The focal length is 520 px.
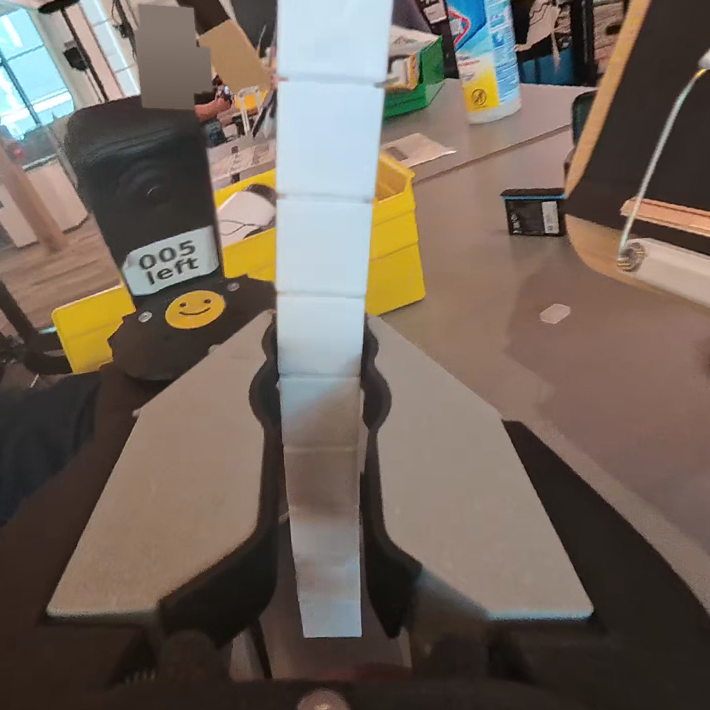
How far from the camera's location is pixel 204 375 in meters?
0.10

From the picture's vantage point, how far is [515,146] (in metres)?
0.72

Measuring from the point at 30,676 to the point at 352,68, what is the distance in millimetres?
94

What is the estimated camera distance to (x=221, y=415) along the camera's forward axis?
93 mm

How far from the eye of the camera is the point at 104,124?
0.16m

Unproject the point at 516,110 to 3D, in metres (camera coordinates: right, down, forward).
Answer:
(0.248, -0.388, 0.854)

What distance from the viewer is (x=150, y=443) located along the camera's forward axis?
0.09m

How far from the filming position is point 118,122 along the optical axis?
0.531ft

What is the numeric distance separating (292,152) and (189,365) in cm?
12.4

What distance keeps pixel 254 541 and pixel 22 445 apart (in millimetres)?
312

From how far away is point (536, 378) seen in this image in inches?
12.48

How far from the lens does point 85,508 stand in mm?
73

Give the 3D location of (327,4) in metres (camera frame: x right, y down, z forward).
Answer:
(-0.005, -0.054, 0.081)

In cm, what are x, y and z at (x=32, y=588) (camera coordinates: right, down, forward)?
(-4.1, 2.9, 6.2)

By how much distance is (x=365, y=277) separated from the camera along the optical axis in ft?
0.35
